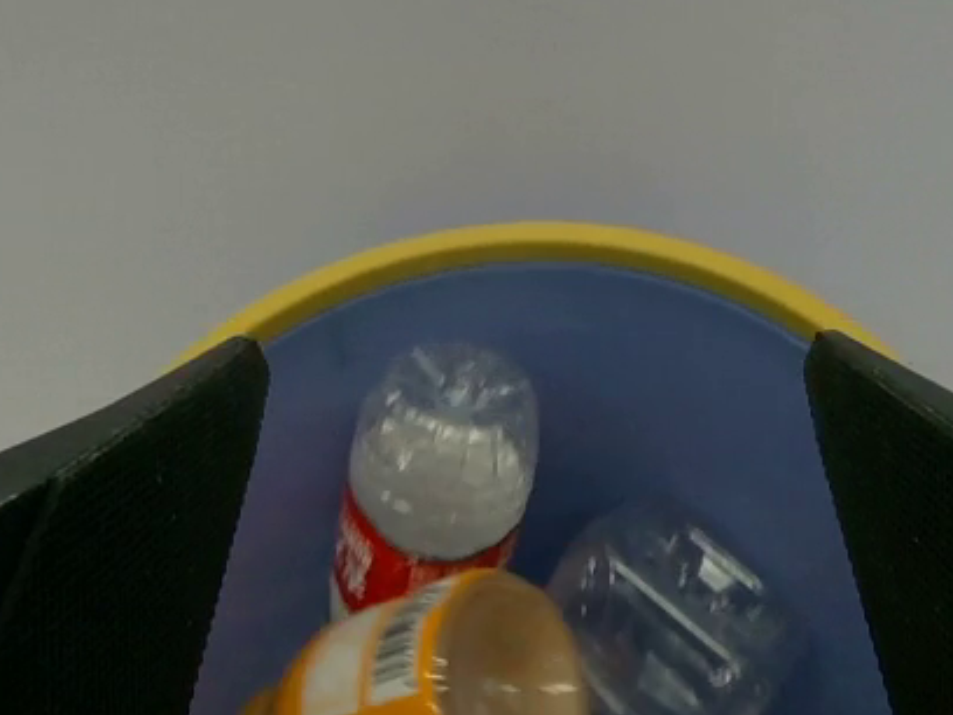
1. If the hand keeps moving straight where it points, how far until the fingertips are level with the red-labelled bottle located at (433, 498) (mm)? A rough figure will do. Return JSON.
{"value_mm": 33}
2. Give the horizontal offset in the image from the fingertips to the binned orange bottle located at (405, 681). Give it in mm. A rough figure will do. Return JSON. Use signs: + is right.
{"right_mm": -31}
